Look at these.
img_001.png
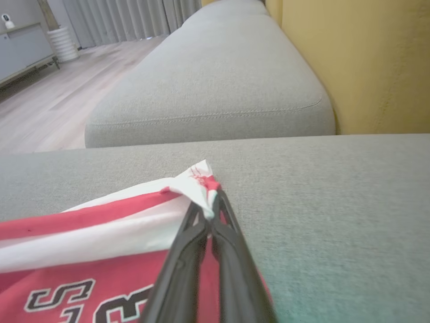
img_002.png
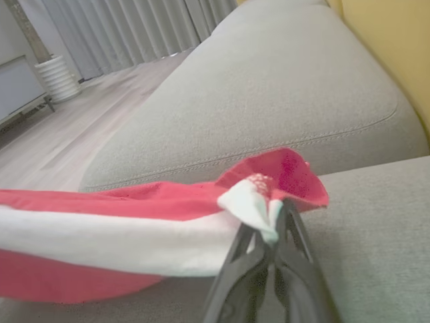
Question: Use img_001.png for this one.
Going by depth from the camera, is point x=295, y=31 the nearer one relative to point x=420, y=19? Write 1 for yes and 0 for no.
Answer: 0

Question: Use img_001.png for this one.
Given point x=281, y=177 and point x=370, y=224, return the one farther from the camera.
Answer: Point x=281, y=177.

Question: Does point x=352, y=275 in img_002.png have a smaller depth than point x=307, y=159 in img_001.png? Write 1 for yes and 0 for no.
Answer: 1

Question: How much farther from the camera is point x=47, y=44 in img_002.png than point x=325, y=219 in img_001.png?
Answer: 347.1 cm.

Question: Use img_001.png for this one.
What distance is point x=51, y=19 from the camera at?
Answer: About 277.6 cm.

